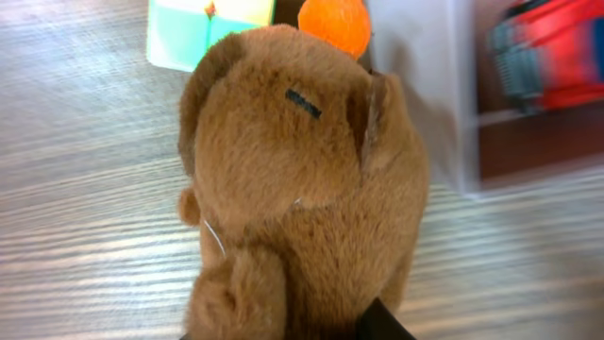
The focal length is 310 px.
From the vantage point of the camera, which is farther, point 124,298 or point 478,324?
point 478,324

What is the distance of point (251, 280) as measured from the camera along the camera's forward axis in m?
0.061

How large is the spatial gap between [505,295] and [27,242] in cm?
35.5

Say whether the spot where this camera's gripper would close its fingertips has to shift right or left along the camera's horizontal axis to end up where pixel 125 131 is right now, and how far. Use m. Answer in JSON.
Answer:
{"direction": "left", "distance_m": 0.109}

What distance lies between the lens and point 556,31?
149mm

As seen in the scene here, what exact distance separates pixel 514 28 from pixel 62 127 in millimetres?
265

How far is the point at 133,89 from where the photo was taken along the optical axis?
0.599 feet

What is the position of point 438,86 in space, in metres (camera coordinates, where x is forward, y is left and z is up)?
(0.112, -0.050, 0.031)

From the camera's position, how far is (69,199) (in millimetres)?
198

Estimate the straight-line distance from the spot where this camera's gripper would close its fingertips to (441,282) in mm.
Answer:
186

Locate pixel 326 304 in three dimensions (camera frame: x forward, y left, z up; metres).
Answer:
(0.064, -0.005, -0.028)

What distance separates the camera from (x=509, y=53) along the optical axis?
16.5cm

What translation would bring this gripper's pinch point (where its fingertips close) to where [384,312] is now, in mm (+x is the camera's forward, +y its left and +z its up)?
(-31, -18, 4)

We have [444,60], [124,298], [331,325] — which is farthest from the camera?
[124,298]

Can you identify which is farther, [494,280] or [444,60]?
[494,280]

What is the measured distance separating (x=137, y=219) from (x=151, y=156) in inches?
1.81

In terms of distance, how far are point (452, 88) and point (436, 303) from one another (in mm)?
200

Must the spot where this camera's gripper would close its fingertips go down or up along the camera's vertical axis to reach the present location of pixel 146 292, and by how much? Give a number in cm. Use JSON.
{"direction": "down", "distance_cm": 5.4}

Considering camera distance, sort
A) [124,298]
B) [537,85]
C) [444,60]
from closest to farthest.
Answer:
1. [444,60]
2. [537,85]
3. [124,298]

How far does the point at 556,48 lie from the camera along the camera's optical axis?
150mm

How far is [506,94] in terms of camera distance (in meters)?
0.186

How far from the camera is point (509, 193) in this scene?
220mm

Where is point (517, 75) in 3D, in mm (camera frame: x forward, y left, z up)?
(166, -118, 52)

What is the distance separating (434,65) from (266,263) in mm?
94

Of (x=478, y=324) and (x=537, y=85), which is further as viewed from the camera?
(x=478, y=324)

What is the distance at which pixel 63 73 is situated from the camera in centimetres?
17.8

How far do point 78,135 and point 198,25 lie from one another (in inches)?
4.60
